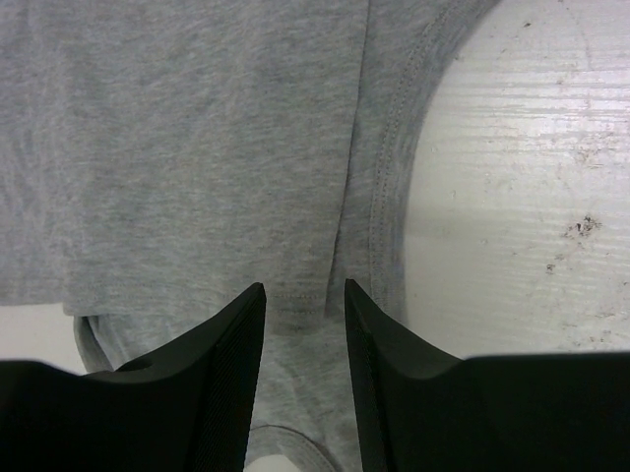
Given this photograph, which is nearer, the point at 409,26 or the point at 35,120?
the point at 409,26

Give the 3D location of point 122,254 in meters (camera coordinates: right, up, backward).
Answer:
(-0.115, -0.009, -0.227)

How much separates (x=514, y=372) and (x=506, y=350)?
0.450 ft

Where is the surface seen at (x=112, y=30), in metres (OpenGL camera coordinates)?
(-0.113, 0.115, -0.211)

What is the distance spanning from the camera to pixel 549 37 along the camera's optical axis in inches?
5.32

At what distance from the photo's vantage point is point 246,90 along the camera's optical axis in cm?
18.3

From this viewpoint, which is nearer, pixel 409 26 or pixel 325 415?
pixel 409 26

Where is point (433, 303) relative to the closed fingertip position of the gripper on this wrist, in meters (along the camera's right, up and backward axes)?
(0.054, -0.007, -0.012)

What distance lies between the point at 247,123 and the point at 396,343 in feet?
0.447

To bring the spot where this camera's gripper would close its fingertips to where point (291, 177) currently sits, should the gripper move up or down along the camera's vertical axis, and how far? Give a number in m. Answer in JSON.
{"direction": "up", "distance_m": 0.048}

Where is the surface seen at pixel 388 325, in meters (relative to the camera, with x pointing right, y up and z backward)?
(0.018, -0.022, -0.099)

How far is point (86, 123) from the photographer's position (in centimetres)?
22.7

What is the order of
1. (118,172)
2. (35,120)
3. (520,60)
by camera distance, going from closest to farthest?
(520,60) < (118,172) < (35,120)

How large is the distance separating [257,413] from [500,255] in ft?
0.474

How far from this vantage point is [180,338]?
0.093 meters

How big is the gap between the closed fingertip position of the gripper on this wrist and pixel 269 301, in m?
0.048

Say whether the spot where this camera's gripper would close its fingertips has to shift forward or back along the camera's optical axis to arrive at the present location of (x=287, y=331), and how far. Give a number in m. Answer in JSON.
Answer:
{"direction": "forward", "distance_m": 0.041}

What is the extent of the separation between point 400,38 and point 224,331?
0.132 metres

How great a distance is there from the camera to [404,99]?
0.157m

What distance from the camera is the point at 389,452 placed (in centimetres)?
6.7

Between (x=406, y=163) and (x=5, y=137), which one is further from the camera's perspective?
(x=5, y=137)

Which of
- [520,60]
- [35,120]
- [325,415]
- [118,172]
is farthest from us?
[35,120]

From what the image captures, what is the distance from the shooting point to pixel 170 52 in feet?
0.649

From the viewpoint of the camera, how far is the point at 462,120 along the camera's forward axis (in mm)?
149

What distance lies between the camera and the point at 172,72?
0.199 meters

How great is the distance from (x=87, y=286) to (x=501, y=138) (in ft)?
0.791
